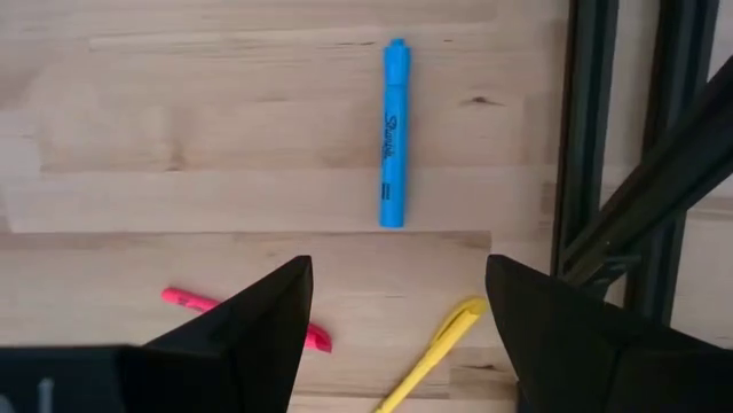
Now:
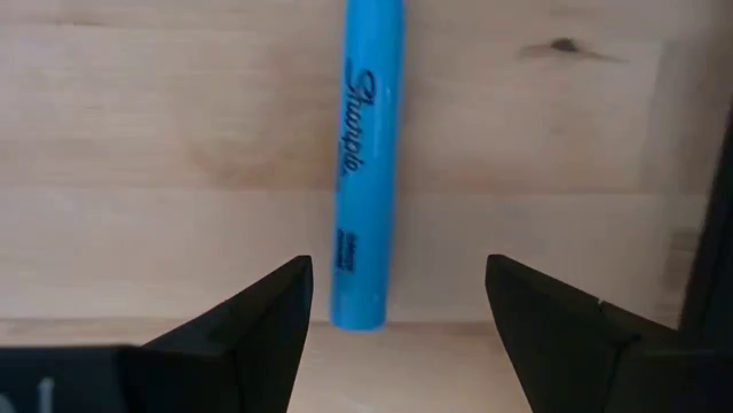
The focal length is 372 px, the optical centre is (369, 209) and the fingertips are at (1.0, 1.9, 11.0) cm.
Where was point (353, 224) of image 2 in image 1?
[389, 180]
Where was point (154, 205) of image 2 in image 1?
[294, 177]
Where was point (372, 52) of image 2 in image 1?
[395, 107]
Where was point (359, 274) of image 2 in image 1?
[392, 201]
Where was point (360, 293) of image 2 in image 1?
[393, 209]
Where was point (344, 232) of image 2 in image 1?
[384, 183]
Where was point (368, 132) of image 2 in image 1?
[394, 140]
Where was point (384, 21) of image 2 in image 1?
[400, 96]
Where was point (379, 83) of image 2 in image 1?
[398, 120]
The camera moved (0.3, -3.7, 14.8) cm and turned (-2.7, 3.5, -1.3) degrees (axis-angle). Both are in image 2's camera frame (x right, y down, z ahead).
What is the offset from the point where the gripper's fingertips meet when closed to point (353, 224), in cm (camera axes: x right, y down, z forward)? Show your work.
Same point in image 1: (389, 180)
Lens distortion: small
With the camera's turn undone = (389, 180) rotated by (2.7, -3.5, 1.3) degrees = (367, 163)
Shift in y = 163 - 224 = -61 px
Pixels from centre = 163 - 209 = -46 px
Depth = (focal length * move down - pixels from centre * move ahead) / shift = (372 * (-3.7) - (-46) * 14.8) / (-61) = (-1376.4 - (-680.8)) / (-61) = -695.6 / (-61) = 11.4 cm
Right of the camera = (x - centre x) * depth / focal length = (353 - 369) * 11.4 / 372 = -0.5 cm
Down from the camera = (y - centre y) * depth / focal length = (224 - 209) * 11.4 / 372 = 0.5 cm
Offset = (right, down, depth) - fingertips = (-0.5, 0.5, 11.4) - (1.0, 1.9, 11.0) = (-1.5, -1.4, 0.4) cm
Would closing now pinch that exact spot? maybe
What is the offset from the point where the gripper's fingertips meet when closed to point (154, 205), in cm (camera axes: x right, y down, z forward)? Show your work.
Same point in image 1: (294, 177)
Lens distortion: small
With the camera's turn undone = (294, 177) rotated by (2.7, -3.5, 1.3) degrees = (271, 157)
Shift in x = 271 - 154 = 117 px
Pixels from centre = 271 - 369 = -98 px
Depth = (focal length * move right - pixels from centre * move ahead) / shift = (372 * 0.3 - (-98) * 14.8) / 117 = (111.6 - (-1450.4)) / 117 = 1562 / 117 = 13.4 cm
Right of the camera = (x - centre x) * depth / focal length = (154 - 369) * 13.4 / 372 = -7.7 cm
Down from the camera = (y - centre y) * depth / focal length = (205 - 209) * 13.4 / 372 = -0.1 cm
Offset = (right, down, depth) - fingertips = (-7.7, -0.1, 13.4) - (1.0, 1.9, 11.0) = (-8.7, -2.0, 2.4) cm
Would closing now pinch that exact spot? no
